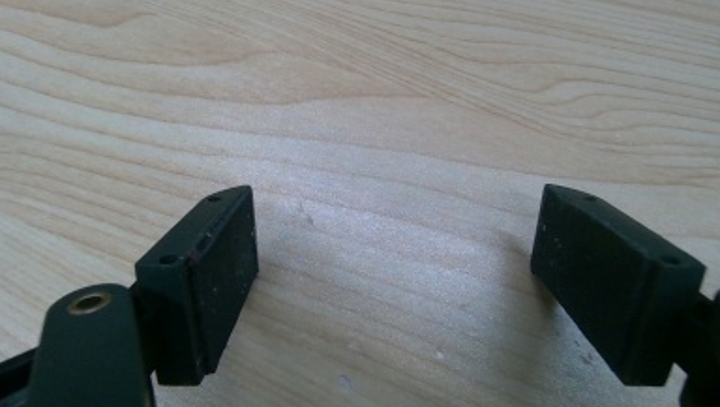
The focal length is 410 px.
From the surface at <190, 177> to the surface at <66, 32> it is 0.086 m.
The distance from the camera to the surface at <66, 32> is 0.148 m.
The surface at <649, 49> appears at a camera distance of 0.138 m.
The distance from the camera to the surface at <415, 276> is 0.103 m.
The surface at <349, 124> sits 0.126 m from the camera.
